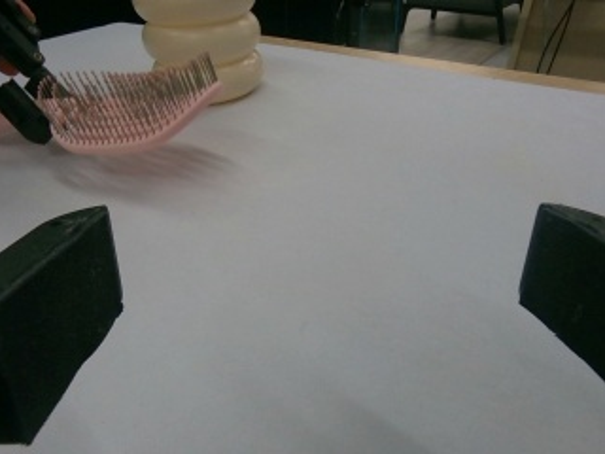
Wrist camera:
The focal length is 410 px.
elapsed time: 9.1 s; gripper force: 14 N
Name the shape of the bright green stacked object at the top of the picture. It's cream, not green; stacked rounded rings.
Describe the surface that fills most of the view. It is a plain, smooth white or light grey tabletop.
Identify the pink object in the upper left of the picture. It is a hairbrush with rows of bristles.
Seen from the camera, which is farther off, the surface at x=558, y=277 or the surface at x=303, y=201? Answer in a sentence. As for the surface at x=558, y=277 and the surface at x=303, y=201, the farther away is the surface at x=303, y=201.
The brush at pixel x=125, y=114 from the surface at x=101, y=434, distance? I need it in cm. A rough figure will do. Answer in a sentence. The distance of the brush at pixel x=125, y=114 from the surface at x=101, y=434 is about 19 centimetres.
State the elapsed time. The elapsed time is 9.1 s.
